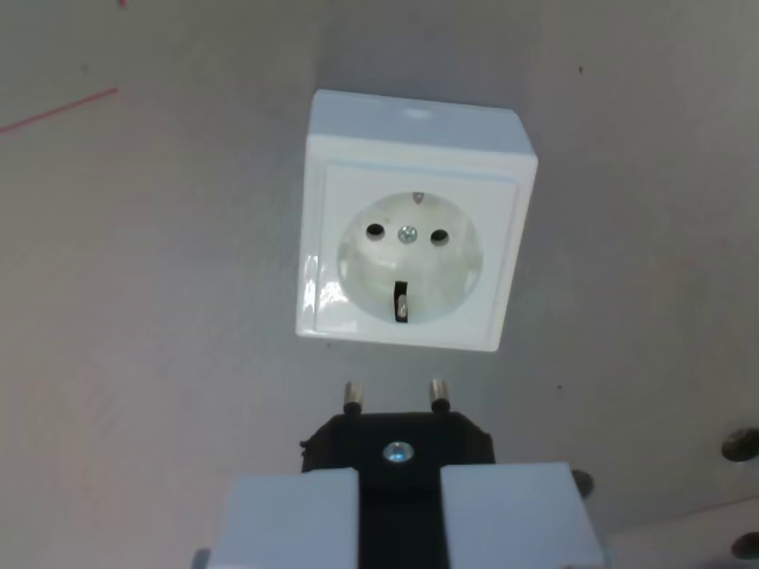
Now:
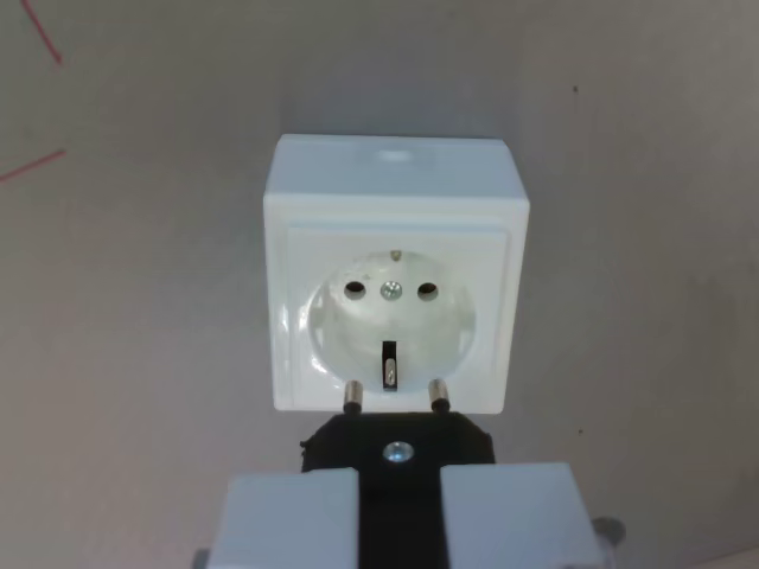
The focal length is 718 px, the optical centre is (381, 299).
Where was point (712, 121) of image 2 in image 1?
[698, 107]
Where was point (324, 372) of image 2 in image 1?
[345, 301]
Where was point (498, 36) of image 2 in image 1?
[517, 15]
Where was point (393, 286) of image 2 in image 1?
[409, 231]
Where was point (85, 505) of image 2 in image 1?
[99, 427]
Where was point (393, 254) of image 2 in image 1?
[416, 196]
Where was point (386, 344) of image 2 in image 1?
[398, 284]
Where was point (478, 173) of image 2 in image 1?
[493, 133]
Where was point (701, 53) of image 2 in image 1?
[693, 46]
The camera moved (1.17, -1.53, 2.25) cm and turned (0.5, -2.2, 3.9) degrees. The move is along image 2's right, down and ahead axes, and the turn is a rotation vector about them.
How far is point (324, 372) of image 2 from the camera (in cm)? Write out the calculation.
In image 1: (345, 301)
Lens distortion: small
Corrected for the turn = (345, 301) rotated by (-0.5, 2.2, -3.9) degrees = (373, 309)
Parallax in y = 309 - 372 = -63 px
Pixels from centre = 309 - 299 = 10 px
Depth = (focal length * move down - pixels from centre * move ahead) / parallax = (718 * (-1.53) - 10 * 2.25) / (-63) = (-1098.54 - 22.5) / (-63) = -1121.04 / (-63) = 17.8 cm
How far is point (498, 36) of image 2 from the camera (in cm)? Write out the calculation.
In image 1: (517, 15)
Lens distortion: small
Corrected for the turn = (517, 15) rotated by (-0.5, 2.2, -3.9) degrees = (526, 11)
Parallax in x = 526 - 498 = 28 px
Pixels from centre = 526 - 381 = 145 px
Depth = (focal length * move right - pixels from centre * move ahead) / parallax = (718 * 1.17 - 145 * 2.25) / 28 = (840.06 - 326.25) / 28 = 513.81 / 28 = 18.4 cm
